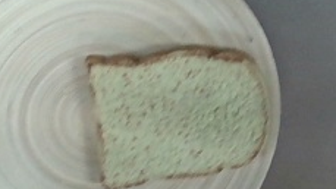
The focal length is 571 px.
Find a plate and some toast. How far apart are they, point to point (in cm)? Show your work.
Plate: at (5, 111), depth ≈ 46.9 cm
Toast: at (177, 115), depth ≈ 47.8 cm
Offset in the image plane ≈ 14.2 cm
Depth offset = 47.8 − 46.9 = 0.9 cm
Distance = √(offset in the image plane² + depth offset²) = √(14.2² + 0.9²) = 14.2 cm
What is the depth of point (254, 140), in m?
0.480
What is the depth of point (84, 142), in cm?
49.8
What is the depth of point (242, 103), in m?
0.472
